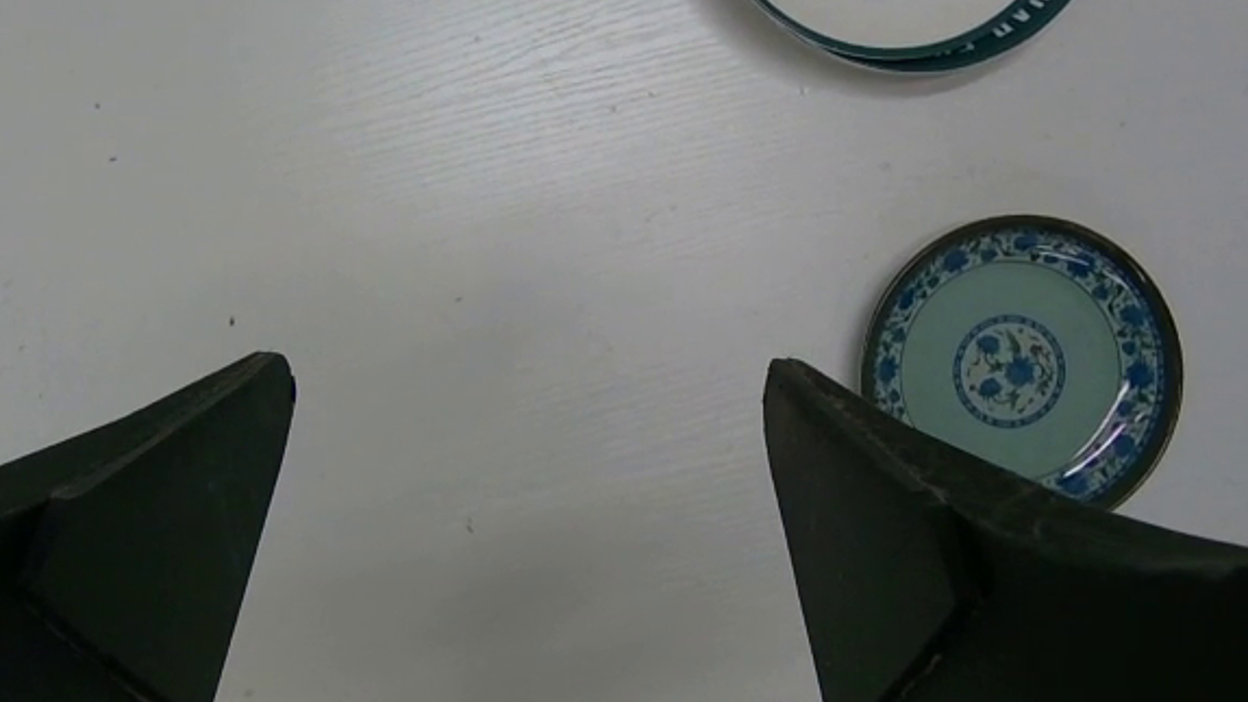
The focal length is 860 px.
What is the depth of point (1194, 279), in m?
0.408
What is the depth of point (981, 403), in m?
0.407
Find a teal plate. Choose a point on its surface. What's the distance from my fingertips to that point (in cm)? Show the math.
Where the fingertips would meet: at (522, 376), depth ~ 14.9 cm
Teal plate: at (1020, 342), depth ~ 40.5 cm
Ahead = object depth - fingertip depth = 40.5 - 14.9 = 25.6 cm
Right of the fingertips ~ 22.9 cm
Down from the fingertips ~ 1.3 cm
Straight-line distance = sqrt(ahead**2 + right**2 + down**2) = sqrt(25.6**2 + 22.9**2 + 1.3**2) = 34.4 cm
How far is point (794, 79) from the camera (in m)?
0.407
